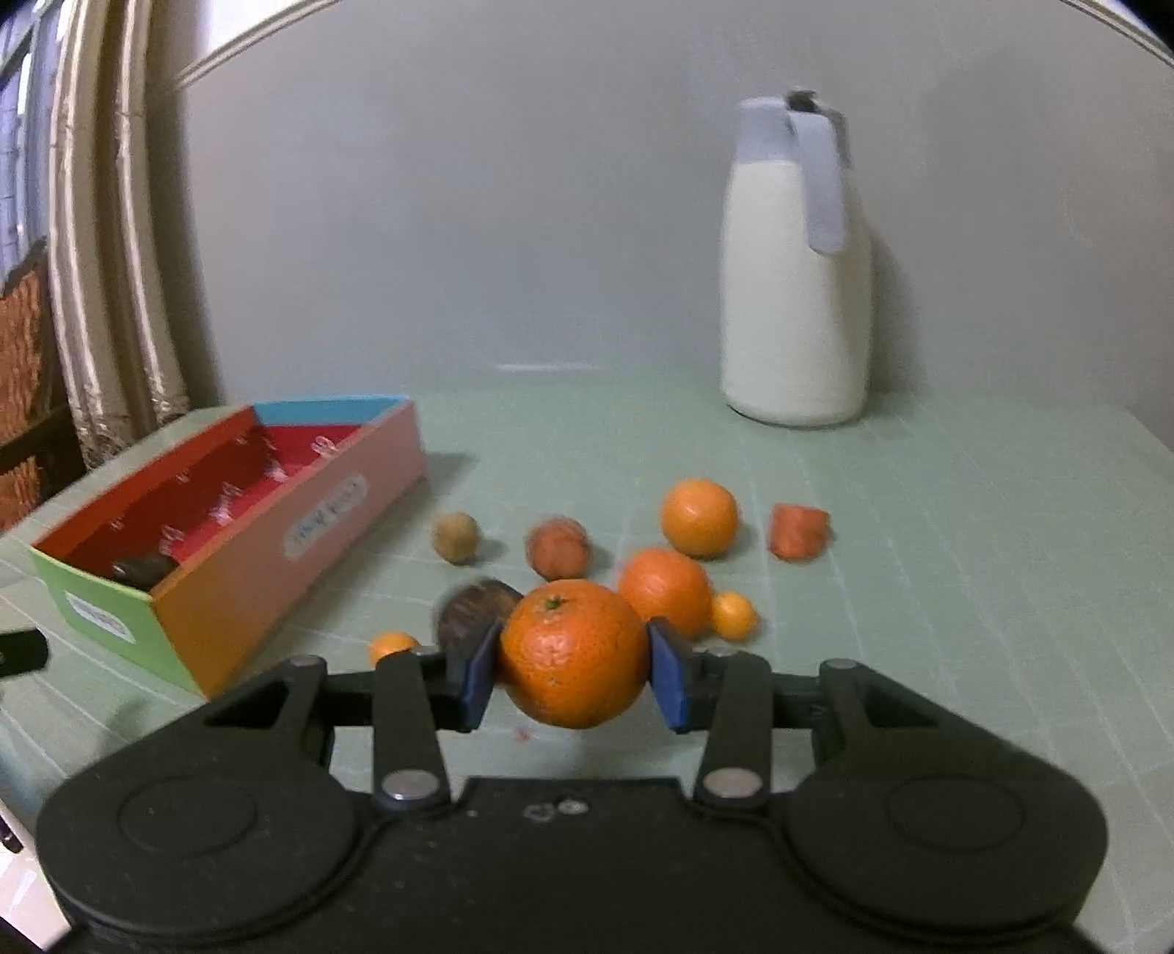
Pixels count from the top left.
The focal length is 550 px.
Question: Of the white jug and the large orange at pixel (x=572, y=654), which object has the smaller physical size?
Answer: the large orange

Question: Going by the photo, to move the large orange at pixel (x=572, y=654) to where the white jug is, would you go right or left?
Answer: right

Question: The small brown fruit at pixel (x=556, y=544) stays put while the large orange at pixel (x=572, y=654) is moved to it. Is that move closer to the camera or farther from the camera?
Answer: farther

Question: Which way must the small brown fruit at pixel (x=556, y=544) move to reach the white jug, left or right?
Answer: right

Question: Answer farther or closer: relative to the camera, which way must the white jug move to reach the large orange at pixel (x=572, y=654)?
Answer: closer

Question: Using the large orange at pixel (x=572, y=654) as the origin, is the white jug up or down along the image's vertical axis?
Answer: up

